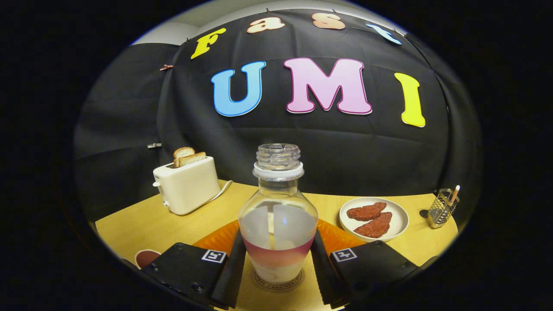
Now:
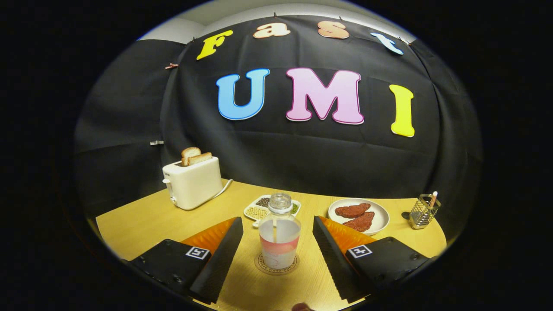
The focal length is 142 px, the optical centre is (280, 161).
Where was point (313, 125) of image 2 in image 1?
[317, 117]
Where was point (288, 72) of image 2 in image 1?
[286, 63]
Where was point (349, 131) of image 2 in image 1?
[357, 122]
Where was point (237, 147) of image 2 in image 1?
[236, 145]
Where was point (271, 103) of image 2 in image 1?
[270, 96]
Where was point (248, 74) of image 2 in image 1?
[243, 68]
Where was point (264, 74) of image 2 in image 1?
[260, 67]
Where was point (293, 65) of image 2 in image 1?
[291, 56]
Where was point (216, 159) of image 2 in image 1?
[211, 158]
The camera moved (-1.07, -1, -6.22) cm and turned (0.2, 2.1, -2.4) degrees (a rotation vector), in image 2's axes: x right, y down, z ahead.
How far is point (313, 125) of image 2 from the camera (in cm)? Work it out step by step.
Same point in image 1: (317, 117)
Lens distortion: too large to triangulate
Depth ≈ 57.5 cm
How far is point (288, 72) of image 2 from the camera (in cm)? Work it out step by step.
Same point in image 1: (286, 63)
Lens distortion: too large to triangulate
Depth ≈ 54.2 cm
